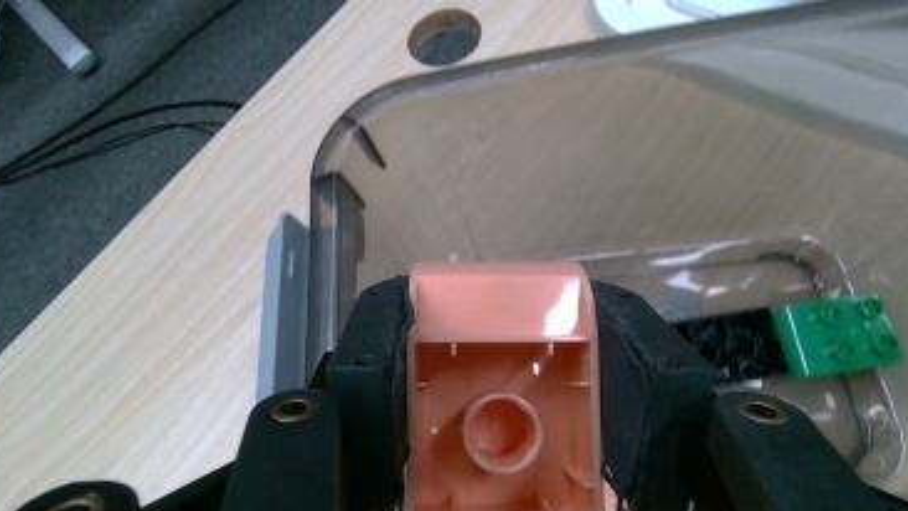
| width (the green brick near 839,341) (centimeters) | 3.2 |
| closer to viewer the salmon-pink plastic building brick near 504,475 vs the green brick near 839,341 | salmon-pink plastic building brick |
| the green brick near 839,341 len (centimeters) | 4.5 |
